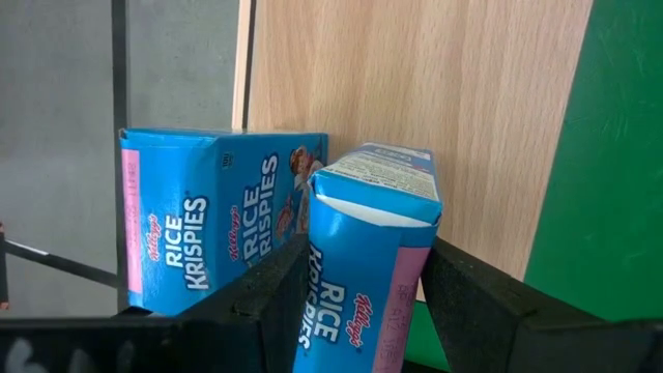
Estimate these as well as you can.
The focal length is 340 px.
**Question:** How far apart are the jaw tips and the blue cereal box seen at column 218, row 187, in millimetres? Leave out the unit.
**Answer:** 55

